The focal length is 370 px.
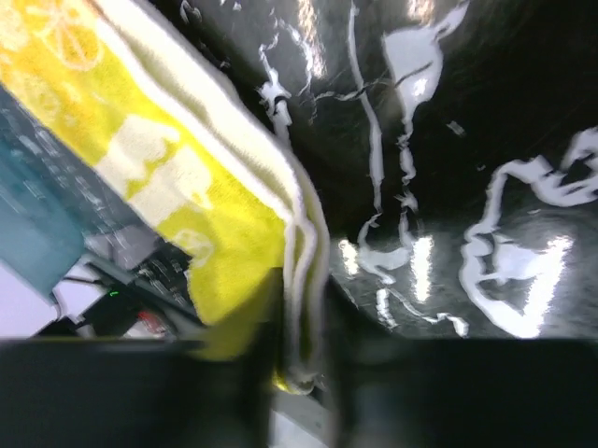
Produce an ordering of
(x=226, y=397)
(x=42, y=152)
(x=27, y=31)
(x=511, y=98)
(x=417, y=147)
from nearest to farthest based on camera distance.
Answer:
(x=226, y=397) → (x=511, y=98) → (x=417, y=147) → (x=27, y=31) → (x=42, y=152)

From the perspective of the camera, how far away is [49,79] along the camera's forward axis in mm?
157

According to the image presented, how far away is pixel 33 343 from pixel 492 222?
0.102 meters

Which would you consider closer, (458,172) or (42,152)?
(458,172)

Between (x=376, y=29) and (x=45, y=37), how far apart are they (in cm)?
13.4

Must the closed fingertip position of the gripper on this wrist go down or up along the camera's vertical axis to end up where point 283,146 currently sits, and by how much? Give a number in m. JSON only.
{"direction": "up", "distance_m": 0.048}

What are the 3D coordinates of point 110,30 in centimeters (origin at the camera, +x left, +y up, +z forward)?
(6.5, 6.7, 12.2)

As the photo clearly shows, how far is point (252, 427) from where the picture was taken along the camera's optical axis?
0.064 metres

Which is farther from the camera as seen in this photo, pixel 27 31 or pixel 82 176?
pixel 82 176

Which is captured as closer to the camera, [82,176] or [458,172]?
[458,172]

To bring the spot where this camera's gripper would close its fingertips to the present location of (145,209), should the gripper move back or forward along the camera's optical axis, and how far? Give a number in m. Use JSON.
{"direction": "forward", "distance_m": 0.028}

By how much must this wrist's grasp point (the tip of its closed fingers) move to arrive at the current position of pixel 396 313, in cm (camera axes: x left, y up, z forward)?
(-4.2, -1.7, 0.8)

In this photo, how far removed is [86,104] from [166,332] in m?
0.416

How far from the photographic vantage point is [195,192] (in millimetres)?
153

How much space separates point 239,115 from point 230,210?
0.043m

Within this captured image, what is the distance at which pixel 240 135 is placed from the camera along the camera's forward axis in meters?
0.121

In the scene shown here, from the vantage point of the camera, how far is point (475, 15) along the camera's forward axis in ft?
0.233

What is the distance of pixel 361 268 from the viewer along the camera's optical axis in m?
0.151

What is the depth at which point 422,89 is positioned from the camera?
87mm

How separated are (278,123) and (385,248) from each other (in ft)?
0.191

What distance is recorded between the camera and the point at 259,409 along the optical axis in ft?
0.208

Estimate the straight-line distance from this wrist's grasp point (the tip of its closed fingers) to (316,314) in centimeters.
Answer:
3.5

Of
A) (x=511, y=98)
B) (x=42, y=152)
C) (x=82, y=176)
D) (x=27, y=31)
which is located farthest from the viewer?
(x=42, y=152)

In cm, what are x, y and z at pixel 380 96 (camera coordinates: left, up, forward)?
(-2.0, 3.4, 9.5)

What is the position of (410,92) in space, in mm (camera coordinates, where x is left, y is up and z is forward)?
(-26, 33, 89)

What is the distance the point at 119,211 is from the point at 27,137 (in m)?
0.113

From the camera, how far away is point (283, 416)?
451mm
